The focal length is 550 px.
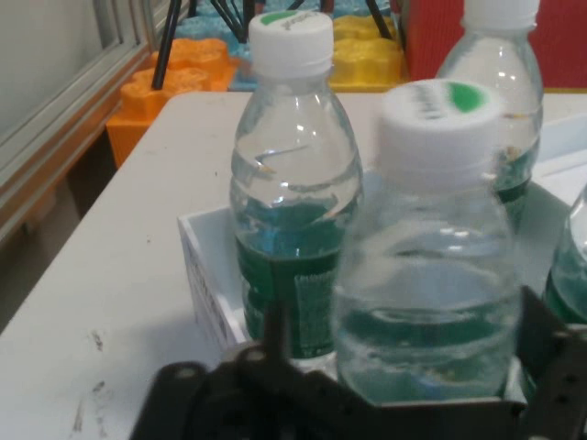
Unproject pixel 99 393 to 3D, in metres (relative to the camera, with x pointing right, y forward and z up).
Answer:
(-0.104, 0.299, -0.094)

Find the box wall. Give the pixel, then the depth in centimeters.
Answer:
[215,284], 25.3 centimeters

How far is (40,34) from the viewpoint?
30.22 inches

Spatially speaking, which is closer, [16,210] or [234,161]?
[234,161]

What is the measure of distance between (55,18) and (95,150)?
8.04 inches

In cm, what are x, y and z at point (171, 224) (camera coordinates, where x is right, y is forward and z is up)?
(-9.5, 42.8, -0.4)

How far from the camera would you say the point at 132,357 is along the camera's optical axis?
32.0cm

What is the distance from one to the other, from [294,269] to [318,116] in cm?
6.6

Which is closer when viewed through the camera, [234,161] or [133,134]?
[234,161]

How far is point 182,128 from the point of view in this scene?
56.4 centimetres

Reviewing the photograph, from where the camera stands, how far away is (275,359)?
12.9cm

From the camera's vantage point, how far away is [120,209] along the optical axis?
445 mm

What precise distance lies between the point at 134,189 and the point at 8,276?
13.79 inches

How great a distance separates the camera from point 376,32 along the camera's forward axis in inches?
39.52

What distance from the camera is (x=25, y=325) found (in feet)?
1.122

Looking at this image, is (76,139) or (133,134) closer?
(76,139)

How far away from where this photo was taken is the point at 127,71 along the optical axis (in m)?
0.862
